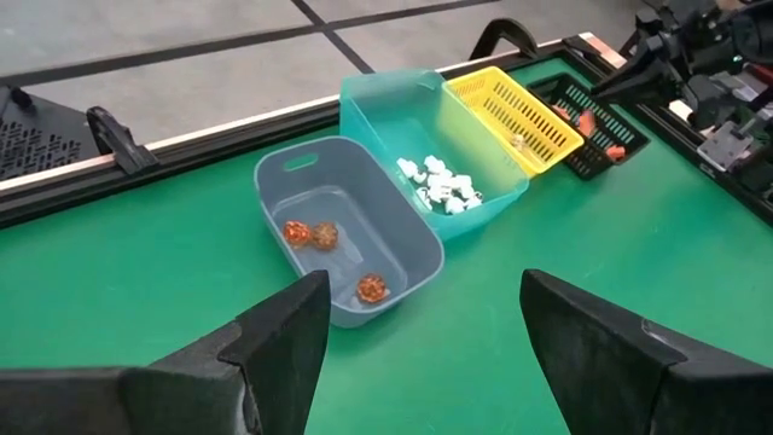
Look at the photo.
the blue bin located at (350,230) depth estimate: 0.37 meters
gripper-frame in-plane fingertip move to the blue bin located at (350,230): 0.05 meters left; 0.08 meters down
